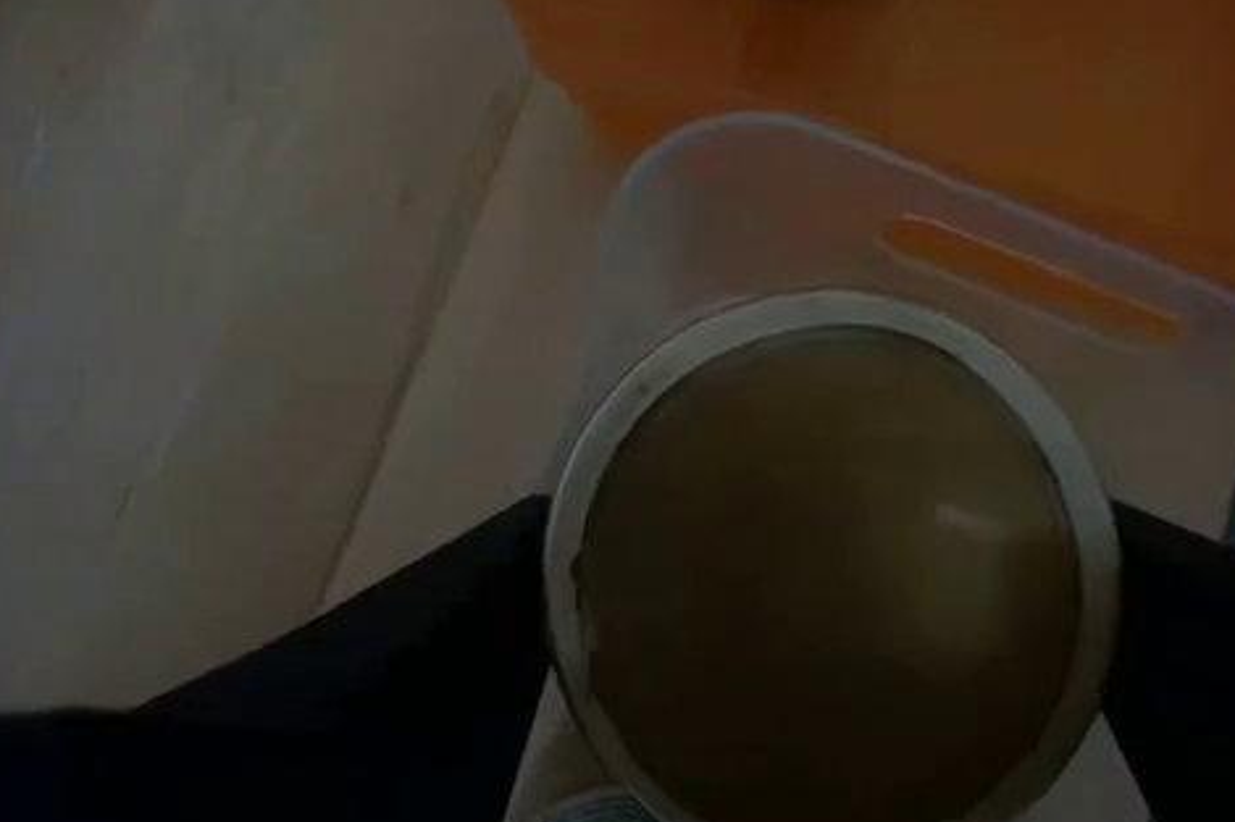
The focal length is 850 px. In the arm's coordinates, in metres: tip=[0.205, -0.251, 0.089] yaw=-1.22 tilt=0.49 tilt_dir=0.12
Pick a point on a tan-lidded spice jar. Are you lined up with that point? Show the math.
Tan-lidded spice jar: pixel (834, 563)
Spot straight below the gripper: (809, 523)
Gap right in the image ≈ -0.002 m
Gap up in the image ≈ -0.003 m
Image right, in the arm's axes = (cos(yaw), sin(yaw)) = (cos(-1.22), sin(-1.22)) = (0.344, -0.939)
Image up, in the arm's axes = (-sin(yaw), cos(yaw)) = (0.939, 0.344)
Move = gap right × image right + gap up × image up = -0.002 × (0.344, -0.939) + (-0.003) × (0.939, 0.344) = (-0.004, 0.001) m
Target = tip + move = (0.205, -0.251) + (-0.004, 0.001) = (0.201, -0.250) m
Distance to move = √((-0.004)² + 0.001²) = 0.004 m
Lined up (within 0.02 m)? 0.004 < 0.02, so yes
